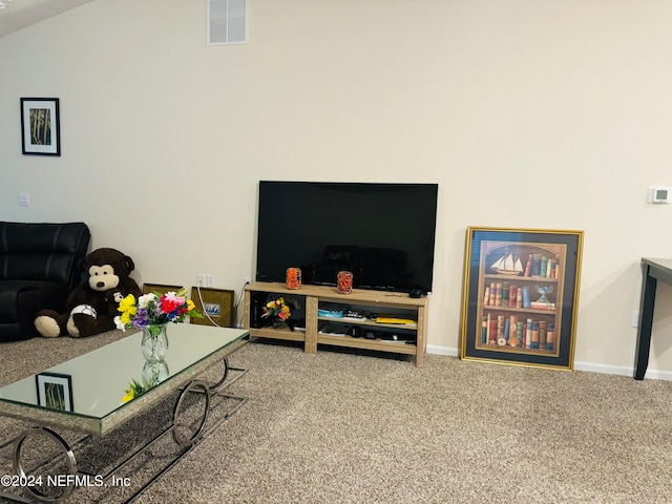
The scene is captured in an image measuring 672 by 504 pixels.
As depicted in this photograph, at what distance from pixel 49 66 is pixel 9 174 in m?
1.09

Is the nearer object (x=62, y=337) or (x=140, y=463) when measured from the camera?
(x=140, y=463)

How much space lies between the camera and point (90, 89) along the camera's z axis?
4.45 m

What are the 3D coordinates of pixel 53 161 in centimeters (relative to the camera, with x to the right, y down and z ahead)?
(-262, -84, 460)

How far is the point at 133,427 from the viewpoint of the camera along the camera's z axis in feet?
8.27

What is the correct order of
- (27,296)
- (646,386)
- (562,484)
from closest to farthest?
(562,484)
(646,386)
(27,296)

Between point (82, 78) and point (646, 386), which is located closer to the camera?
point (646, 386)

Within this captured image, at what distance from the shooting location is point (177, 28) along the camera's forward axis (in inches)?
165

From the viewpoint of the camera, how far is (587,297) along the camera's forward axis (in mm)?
3537

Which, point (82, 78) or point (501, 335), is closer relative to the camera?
point (501, 335)

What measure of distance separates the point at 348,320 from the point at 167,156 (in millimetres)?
2147

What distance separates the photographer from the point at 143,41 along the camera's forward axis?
168 inches

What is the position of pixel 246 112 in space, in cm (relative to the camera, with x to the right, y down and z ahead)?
(-74, -115, 411)

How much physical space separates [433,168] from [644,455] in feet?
7.32

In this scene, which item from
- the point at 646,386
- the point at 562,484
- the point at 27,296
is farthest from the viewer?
the point at 27,296

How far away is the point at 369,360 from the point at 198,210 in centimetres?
195

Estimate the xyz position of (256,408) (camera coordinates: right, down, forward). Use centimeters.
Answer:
(-44, 88, 278)

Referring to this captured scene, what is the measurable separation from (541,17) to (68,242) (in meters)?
4.17

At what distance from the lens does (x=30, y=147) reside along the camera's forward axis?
4621 millimetres

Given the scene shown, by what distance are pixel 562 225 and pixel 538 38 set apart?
4.31ft

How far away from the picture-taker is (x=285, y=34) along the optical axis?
3.95m

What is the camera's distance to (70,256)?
435cm

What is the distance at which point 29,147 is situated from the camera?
4625 millimetres
